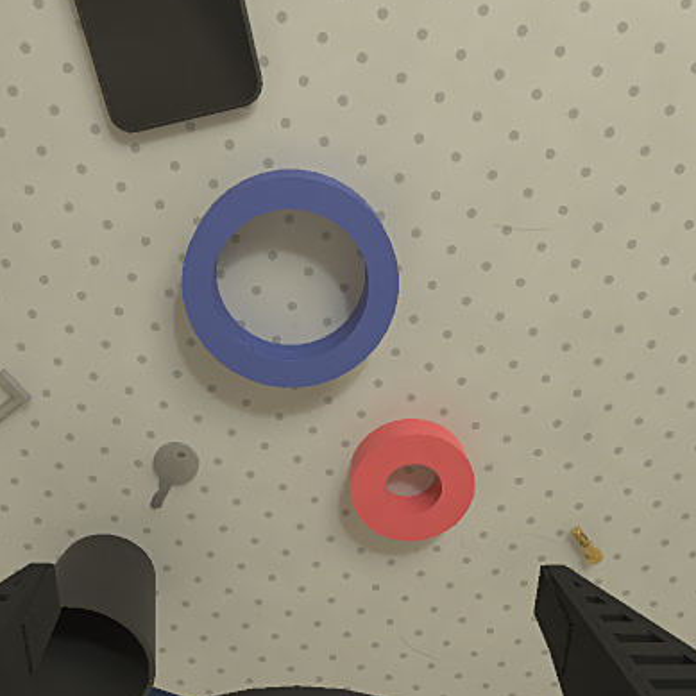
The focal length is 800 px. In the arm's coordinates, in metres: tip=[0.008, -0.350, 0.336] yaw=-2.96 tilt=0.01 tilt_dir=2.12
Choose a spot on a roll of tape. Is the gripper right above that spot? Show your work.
Roll of tape: pixel (283, 356)
Where the gripper would land: (296, 251)
Offset right in the image ≈ -0.006 m
Offset up in the image ≈ -0.050 m
Image right, in the arm's axes = (cos(yaw), sin(yaw)) = (cos(-2.96), sin(-2.96)) = (-0.984, -0.181)
Image up, in the arm's axes = (-sin(yaw), cos(yaw)) = (0.181, -0.984)
Move = offset right × image right + offset up × image up = -0.006 × (-0.984, -0.181) + (-0.050) × (0.181, -0.984) = (-0.003, 0.050) m
New position = tip + move = (0.008, -0.350) + (-0.003, 0.050) = (0.005, -0.300) m
Length of the move = √((-0.003)² + 0.050²) = 0.050 m
Lined up (within 0.02 m)? 0.050 ≥ 0.02, so no
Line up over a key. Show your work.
Key: pixel (172, 469)
Where the gripper would land: (296, 251)
Offset right in the image ≈ -0.070 m
Offset up in the image ≈ -0.124 m
Image right, in the arm's axes = (cos(yaw), sin(yaw)) = (cos(-2.96), sin(-2.96)) = (-0.984, -0.181)
Image up, in the arm's axes = (-sin(yaw), cos(yaw)) = (0.181, -0.984)
Move = offset right × image right + offset up × image up = -0.070 × (-0.984, -0.181) + (-0.124) × (0.181, -0.984) = (0.046, 0.135) m
New position = tip + move = (0.008, -0.350) + (0.046, 0.135) = (0.054, -0.215) m
Length of the move = √(0.046² + 0.135²) = 0.143 m
Already lined up (within 0.02 m)? 0.143 ≥ 0.02, so no
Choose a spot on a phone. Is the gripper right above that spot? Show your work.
Phone: pixel (161, 16)
Where the gripper would land: (296, 251)
Offset right in the image ≈ -0.060 m
Offset up in the image ≈ 0.107 m
Image right, in the arm's axes = (cos(yaw), sin(yaw)) = (cos(-2.96), sin(-2.96)) = (-0.984, -0.181)
Image up, in the arm's axes = (-sin(yaw), cos(yaw)) = (0.181, -0.984)
Move = offset right × image right + offset up × image up = -0.060 × (-0.984, -0.181) + 0.107 × (0.181, -0.984) = (0.078, -0.094) m
New position = tip + move = (0.008, -0.350) + (0.078, -0.094) = (0.086, -0.444) m
Length of the move = √(0.078² + (-0.094)²) = 0.122 m
Lined up (within 0.02 m)? 0.122 ≥ 0.02, so no
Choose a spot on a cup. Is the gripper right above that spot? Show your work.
Cup: pixel (93, 645)
Where the gripper would land: (296, 251)
Offset right in the image ≈ -0.118 m
Offset up in the image ≈ -0.228 m
Image right, in the arm's axes = (cos(yaw), sin(yaw)) = (cos(-2.96), sin(-2.96)) = (-0.984, -0.181)
Image up, in the arm's axes = (-sin(yaw), cos(yaw)) = (0.181, -0.984)
Move = offset right × image right + offset up × image up = -0.118 × (-0.984, -0.181) + (-0.228) × (0.181, -0.984) = (0.075, 0.246) m
New position = tip + move = (0.008, -0.350) + (0.075, 0.246) = (0.083, -0.104) m
Length of the move = √(0.075² + 0.246²) = 0.257 m
Lined up (within 0.02 m)? 0.257 ≥ 0.02, so no
